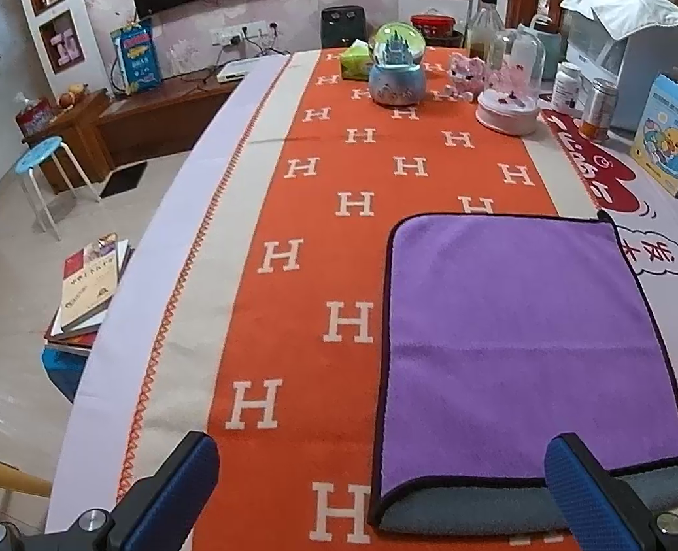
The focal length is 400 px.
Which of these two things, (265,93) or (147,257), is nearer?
(147,257)

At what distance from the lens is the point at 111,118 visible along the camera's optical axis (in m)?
1.961

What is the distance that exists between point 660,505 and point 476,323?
24.0 centimetres

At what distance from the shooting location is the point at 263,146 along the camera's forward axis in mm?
611

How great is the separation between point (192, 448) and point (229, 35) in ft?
8.087

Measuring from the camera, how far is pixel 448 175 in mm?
516

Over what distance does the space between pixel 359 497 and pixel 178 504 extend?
0.221 meters

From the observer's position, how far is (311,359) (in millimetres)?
351

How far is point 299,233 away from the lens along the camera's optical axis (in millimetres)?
463

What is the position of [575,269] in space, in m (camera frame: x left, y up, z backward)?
(-0.254, 0.012, -0.382)

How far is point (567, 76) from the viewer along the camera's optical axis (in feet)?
1.956

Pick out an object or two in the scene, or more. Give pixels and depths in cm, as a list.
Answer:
- orange H-patterned runner (315, 246): 44.5 cm
- purple towel (516, 339): 33.6 cm

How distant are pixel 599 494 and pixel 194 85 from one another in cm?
236.6

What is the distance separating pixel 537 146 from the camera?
564 millimetres

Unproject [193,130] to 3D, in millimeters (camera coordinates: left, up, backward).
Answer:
(809, 815, -2033)

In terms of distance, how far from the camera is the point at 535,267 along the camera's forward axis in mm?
389

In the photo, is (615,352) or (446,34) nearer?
(615,352)

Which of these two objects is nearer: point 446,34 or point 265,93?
point 265,93
